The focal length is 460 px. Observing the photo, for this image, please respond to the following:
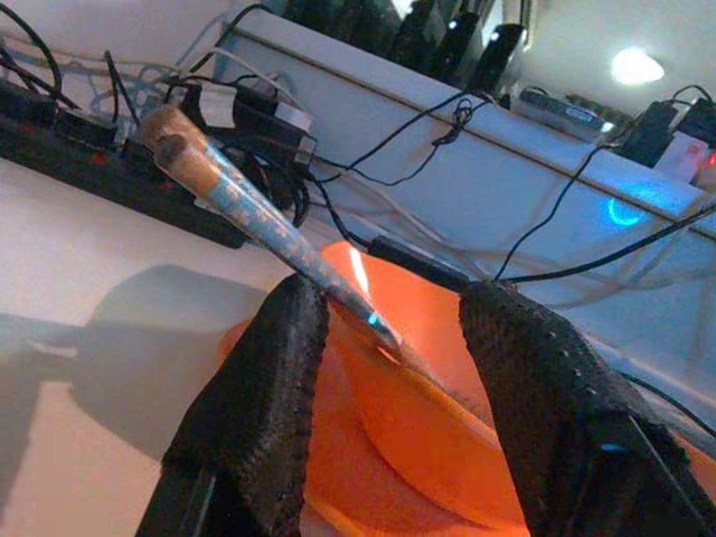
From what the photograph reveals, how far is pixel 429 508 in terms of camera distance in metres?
0.174

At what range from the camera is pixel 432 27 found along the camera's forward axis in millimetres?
637

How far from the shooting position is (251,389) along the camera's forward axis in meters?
0.065

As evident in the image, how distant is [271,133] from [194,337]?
1.245 ft

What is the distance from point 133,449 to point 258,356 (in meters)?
0.115

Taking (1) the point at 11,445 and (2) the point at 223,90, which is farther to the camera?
(2) the point at 223,90

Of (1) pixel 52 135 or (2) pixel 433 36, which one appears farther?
(2) pixel 433 36

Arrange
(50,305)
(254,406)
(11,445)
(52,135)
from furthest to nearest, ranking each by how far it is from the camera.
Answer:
(52,135), (50,305), (11,445), (254,406)

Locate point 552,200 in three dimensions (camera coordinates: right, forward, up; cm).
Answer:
(23.2, 54.2, 8.8)

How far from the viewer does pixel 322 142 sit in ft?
2.077

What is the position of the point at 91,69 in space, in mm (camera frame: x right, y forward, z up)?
(-307, 510, 234)

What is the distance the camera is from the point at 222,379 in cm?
6.8

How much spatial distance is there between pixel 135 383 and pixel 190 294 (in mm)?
92

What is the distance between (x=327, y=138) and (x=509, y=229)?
27.8 cm

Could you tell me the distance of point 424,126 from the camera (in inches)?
22.89

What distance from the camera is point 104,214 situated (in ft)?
1.060

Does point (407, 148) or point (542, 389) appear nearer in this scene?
point (542, 389)

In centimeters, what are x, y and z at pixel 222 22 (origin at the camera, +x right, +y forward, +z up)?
(-19.8, 64.1, 36.1)

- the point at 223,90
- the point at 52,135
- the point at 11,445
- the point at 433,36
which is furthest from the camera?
the point at 433,36

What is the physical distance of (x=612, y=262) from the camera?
52.7 centimetres

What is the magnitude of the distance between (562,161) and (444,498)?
1.512 ft

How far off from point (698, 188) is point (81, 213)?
585mm

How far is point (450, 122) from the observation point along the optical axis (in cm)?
56.1
